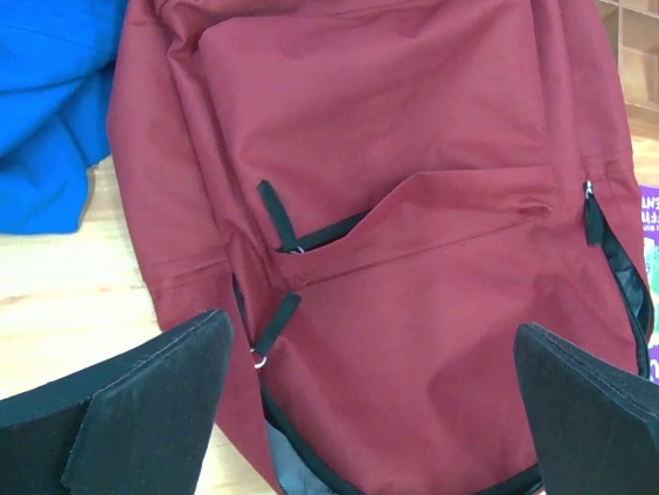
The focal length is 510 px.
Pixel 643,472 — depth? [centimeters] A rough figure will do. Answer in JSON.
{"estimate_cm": 7}
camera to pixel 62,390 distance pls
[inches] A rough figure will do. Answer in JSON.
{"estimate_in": 4}
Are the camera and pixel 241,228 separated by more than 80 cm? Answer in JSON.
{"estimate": false}
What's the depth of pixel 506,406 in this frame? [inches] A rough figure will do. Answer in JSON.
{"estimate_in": 14}
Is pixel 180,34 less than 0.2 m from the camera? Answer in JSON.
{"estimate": false}
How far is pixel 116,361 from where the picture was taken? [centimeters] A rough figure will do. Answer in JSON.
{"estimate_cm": 11}
